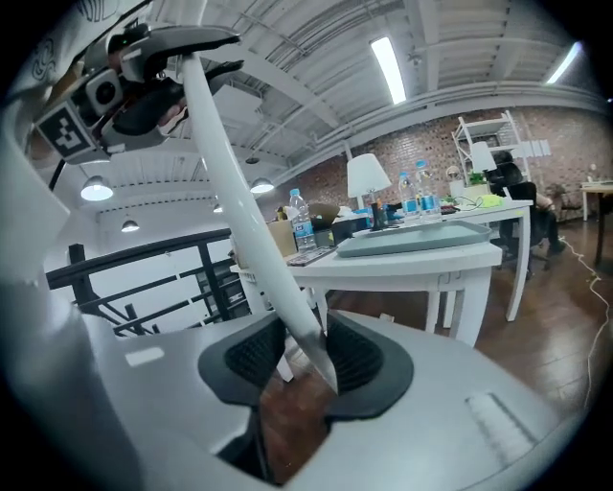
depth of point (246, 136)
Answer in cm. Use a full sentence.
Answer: The distance between the lens and point (246, 136) is 247 cm.
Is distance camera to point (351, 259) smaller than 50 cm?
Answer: yes
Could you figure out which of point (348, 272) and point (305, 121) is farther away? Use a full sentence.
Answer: Of point (348, 272) and point (305, 121), the more remote from the camera is point (305, 121).
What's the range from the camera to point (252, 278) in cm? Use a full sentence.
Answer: Point (252, 278) appears at a camera distance of 56 cm.
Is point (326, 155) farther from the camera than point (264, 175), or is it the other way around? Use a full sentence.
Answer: For point (326, 155) versus point (264, 175), the deeper object is point (264, 175).
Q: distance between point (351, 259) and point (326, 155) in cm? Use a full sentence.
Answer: Point (326, 155) lies at a distance from point (351, 259) of about 357 cm.
